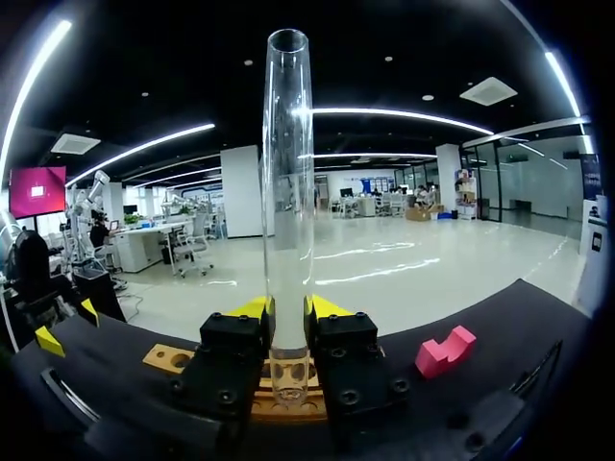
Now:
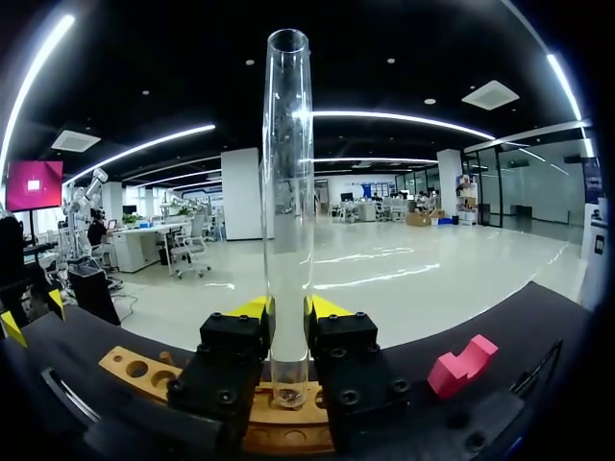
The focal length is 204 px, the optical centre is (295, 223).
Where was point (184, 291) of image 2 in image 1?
[187, 289]
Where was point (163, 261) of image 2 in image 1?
[166, 260]
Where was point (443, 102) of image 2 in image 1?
[441, 98]
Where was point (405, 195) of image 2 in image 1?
[404, 190]
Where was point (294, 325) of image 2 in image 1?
moved
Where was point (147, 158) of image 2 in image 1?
[147, 158]
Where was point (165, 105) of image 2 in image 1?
[164, 105]
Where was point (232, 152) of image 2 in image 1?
[231, 150]
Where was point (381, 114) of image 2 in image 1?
[379, 111]
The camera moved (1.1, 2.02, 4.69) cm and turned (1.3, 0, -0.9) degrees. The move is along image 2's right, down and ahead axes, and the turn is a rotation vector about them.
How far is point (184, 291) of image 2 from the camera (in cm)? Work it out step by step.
Match in image 1: (187, 289)
Lens distortion: too large to triangulate
Estimated depth ≈ 211.8 cm
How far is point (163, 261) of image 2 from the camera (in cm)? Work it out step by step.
Match in image 1: (166, 260)
Lens distortion: too large to triangulate
Estimated depth ≈ 312.3 cm
